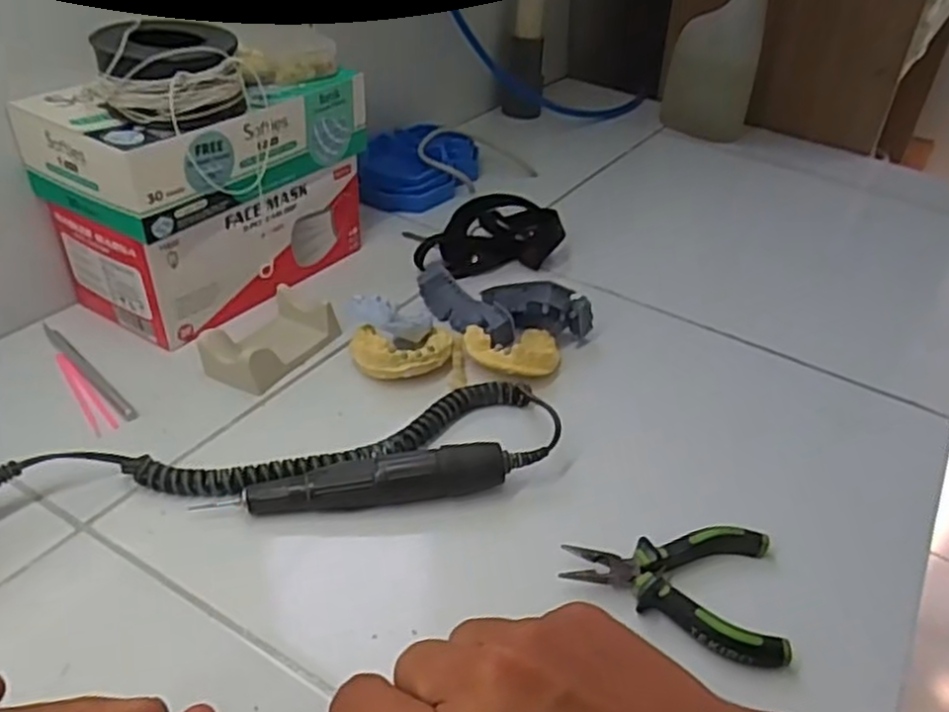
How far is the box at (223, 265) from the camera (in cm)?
59.6
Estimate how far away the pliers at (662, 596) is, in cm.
41.0
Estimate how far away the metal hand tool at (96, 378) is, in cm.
51.9
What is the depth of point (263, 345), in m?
0.523
